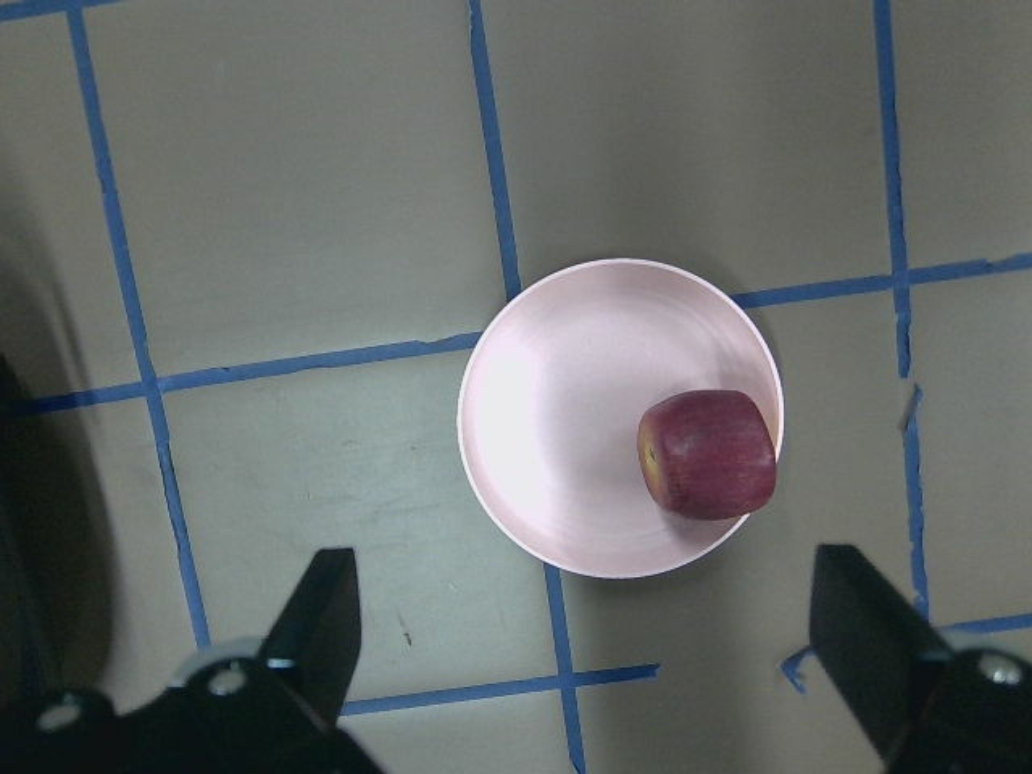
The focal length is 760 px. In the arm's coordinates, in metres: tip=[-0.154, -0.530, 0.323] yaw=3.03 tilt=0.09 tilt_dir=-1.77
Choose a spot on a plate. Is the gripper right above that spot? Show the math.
Plate: pixel (549, 418)
Spot straight below the gripper: (555, 388)
Gap right in the image: about -0.005 m
Gap up in the image: about -0.020 m
Image right, in the arm's axes = (cos(yaw), sin(yaw)) = (cos(3.03), sin(3.03)) = (-0.994, 0.111)
Image up, in the arm's axes = (-sin(yaw), cos(yaw)) = (-0.111, -0.994)
Move = gap right * image right + gap up * image up = -0.005 * (-0.994, 0.111) + (-0.020) * (-0.111, -0.994) = (0.007, 0.019) m
Goal = tip + move = (-0.154, -0.530) + (0.007, 0.019) = (-0.147, -0.511) m
Distance to move = sqrt(0.007^2 + 0.019^2) = 0.02025 m
Lined up (within 0.02 m)? 0.02025 >= 0.02, so no
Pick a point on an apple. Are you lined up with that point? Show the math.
Apple: pixel (707, 455)
Spot straight below the gripper: (555, 388)
Gap right in the image: about 0.080 m
Gap up in the image: about -0.029 m
Image right, in the arm's axes = (cos(yaw), sin(yaw)) = (cos(3.03), sin(3.03)) = (-0.994, 0.111)
Image up, in the arm's axes = (-sin(yaw), cos(yaw)) = (-0.111, -0.994)
Move = gap right * image right + gap up * image up = 0.080 * (-0.994, 0.111) + (-0.029) * (-0.111, -0.994) = (-0.076, 0.038) m
Goal = tip + move = (-0.154, -0.530) + (-0.076, 0.038) = (-0.230, -0.492) m
Distance to move = sqrt((-0.076)^2 + 0.038^2) = 0.085 m
Lined up (within 0.02 m)? 0.085 >= 0.02, so no
